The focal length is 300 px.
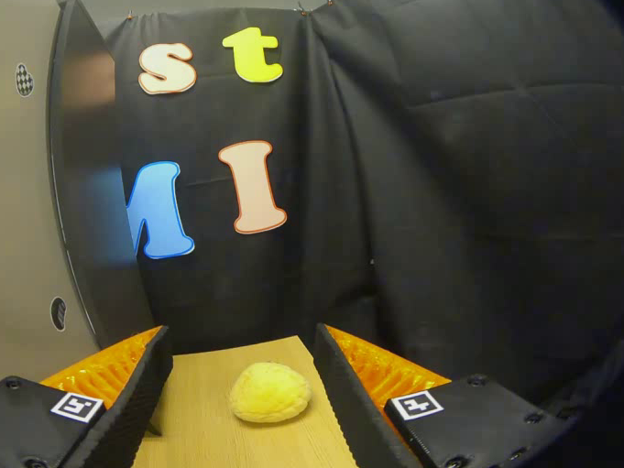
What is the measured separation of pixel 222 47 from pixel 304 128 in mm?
433

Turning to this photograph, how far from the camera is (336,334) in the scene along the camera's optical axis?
0.14 meters

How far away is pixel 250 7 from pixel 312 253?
1.06m

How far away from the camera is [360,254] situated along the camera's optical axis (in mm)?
896

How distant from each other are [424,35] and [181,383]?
3.988 feet

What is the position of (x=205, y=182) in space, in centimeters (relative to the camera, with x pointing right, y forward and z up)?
(-28.9, 75.9, 16.0)

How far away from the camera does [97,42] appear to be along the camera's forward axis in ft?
1.07

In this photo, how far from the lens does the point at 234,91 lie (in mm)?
782

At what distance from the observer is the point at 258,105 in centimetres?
81.3

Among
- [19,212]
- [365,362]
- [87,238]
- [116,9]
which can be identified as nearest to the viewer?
[365,362]

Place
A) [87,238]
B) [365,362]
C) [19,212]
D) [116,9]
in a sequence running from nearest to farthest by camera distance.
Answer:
[365,362] → [19,212] → [87,238] → [116,9]

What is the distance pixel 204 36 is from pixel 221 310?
102.9 centimetres

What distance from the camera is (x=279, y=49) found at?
2.757ft

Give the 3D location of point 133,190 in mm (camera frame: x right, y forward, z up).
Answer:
(-468, 667, 129)

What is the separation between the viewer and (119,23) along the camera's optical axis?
2.057 ft

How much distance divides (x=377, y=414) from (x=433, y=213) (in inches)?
29.46

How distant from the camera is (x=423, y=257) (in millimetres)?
790

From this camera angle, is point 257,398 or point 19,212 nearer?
point 19,212

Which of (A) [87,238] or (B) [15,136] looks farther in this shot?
(A) [87,238]

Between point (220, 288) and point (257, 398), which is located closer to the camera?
point (257, 398)

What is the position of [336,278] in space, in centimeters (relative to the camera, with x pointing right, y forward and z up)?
(8.1, 91.7, -15.9)

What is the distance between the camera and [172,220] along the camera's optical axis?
71.6cm

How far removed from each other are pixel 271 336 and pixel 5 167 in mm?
883
